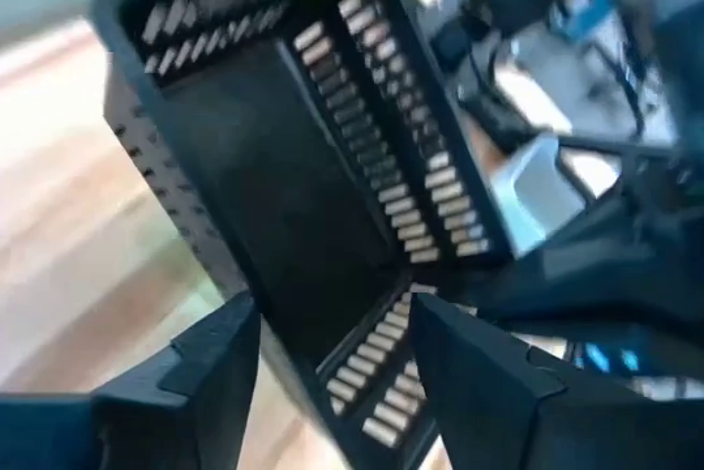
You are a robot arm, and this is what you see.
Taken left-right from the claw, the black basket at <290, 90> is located 1.8 cm to the left.
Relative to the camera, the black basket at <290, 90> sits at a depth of 20.1 cm.
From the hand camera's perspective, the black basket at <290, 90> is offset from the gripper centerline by 5.3 cm up.
